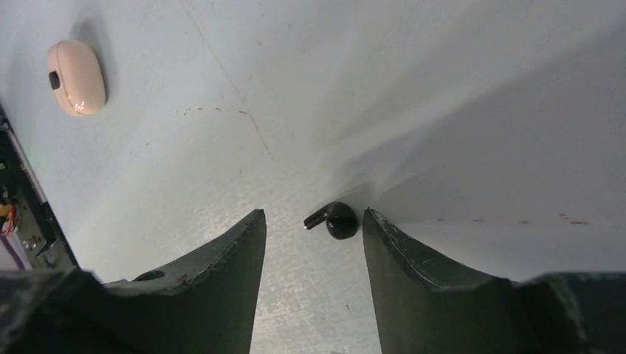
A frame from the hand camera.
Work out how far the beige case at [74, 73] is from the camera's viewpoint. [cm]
22.1 cm
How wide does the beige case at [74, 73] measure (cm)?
3.7 cm
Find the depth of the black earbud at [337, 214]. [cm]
15.4 cm
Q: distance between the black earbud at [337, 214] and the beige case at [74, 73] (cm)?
21.3 cm
